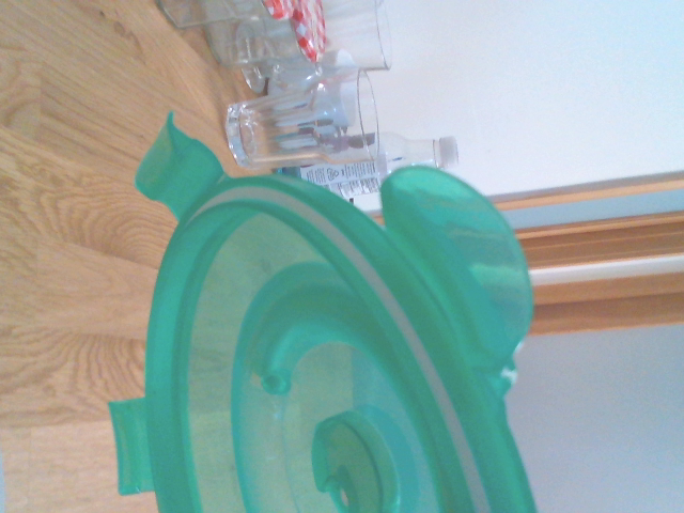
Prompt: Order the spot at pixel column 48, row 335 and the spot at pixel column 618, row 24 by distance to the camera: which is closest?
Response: the spot at pixel column 48, row 335

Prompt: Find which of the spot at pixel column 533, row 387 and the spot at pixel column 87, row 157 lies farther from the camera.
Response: the spot at pixel column 533, row 387

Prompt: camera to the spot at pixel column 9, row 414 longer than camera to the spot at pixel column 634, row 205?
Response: no

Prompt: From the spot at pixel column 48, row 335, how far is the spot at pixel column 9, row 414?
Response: 5.0 cm

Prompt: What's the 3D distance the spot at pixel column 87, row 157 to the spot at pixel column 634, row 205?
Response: 145.1 cm

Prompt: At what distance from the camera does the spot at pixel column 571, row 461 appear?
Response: 187.3 cm

